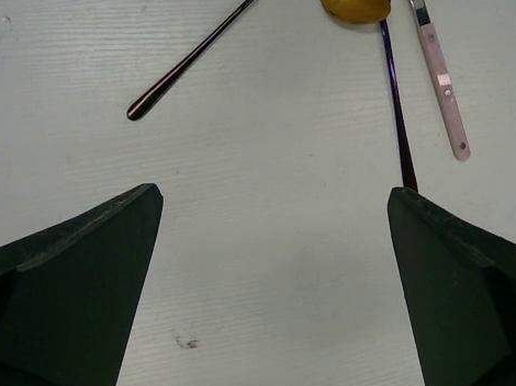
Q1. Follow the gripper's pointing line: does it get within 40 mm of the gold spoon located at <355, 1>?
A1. Nope.

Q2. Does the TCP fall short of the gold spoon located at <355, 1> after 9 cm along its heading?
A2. Yep.

